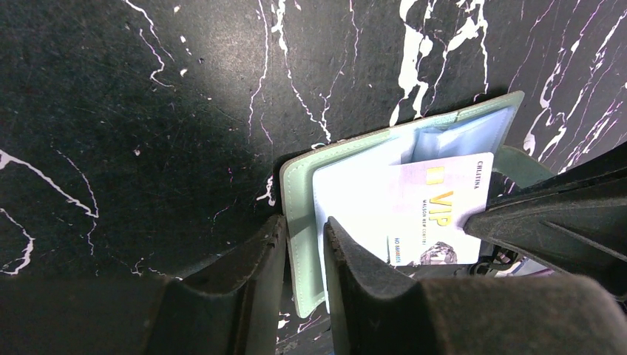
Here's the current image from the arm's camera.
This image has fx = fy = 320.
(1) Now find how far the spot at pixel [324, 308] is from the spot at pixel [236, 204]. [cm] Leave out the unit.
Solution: 12.8
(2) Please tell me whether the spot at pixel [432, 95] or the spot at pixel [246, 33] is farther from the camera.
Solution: spot at pixel [432, 95]
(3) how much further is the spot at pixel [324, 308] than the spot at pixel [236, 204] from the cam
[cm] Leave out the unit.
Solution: 9.1
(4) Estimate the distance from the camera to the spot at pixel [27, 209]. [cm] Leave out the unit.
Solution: 9.3
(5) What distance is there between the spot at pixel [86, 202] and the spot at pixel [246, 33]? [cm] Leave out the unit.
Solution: 7.3
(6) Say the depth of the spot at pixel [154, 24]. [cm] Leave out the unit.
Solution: 8.4
